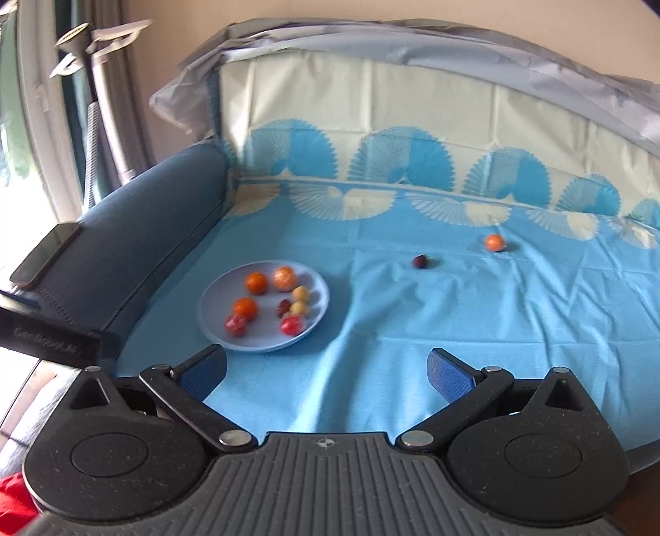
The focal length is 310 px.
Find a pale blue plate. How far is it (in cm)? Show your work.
Location: (317, 296)
Endpoints: (196, 306), (328, 306)
Size in the image = 328 - 196 = 132 px
Physical size ≈ 19.2 cm
Distance = focal length · physical size / size in the image = 310 · 19.2 / 132 = 45.1 cm
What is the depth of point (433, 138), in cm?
65.1
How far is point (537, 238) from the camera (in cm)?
55.4
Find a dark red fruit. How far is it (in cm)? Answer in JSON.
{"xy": [420, 261], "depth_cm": 50.3}
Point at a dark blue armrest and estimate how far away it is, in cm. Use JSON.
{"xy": [136, 214], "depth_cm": 46.0}
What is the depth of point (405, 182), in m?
0.713
